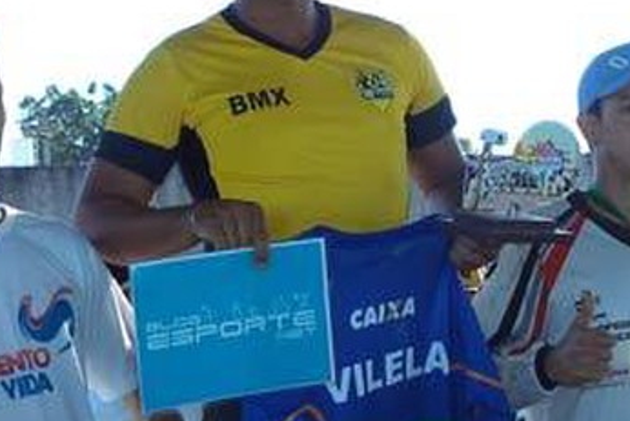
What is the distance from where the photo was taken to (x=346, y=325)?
2458 mm

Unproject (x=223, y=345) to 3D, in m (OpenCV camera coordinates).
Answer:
(-0.15, 0.22, 2.27)

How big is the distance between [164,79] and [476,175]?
61 centimetres

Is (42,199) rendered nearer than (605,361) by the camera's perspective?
No

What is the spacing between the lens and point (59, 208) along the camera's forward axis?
14827 mm

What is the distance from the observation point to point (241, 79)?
8.39 feet

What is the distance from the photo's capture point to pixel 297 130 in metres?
2.54

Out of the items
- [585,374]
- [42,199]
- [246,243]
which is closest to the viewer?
[246,243]

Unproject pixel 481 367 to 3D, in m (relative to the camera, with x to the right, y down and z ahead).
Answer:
(0.30, 0.28, 2.53)

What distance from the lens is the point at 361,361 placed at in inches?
97.2

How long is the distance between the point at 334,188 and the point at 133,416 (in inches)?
22.2

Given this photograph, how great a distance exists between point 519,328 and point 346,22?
28.3 inches

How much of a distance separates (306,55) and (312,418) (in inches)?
26.9

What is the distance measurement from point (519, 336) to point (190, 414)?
754mm

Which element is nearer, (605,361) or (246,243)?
(246,243)

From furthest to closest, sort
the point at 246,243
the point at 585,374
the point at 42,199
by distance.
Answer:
1. the point at 42,199
2. the point at 585,374
3. the point at 246,243

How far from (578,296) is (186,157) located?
87cm

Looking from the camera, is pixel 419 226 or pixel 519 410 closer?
pixel 419 226

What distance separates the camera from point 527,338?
2.84 meters

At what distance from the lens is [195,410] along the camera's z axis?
2469mm

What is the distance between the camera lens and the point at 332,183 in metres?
2.57

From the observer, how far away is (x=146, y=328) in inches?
86.7

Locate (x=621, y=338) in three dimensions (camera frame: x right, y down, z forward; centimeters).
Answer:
(62, 26, 283)
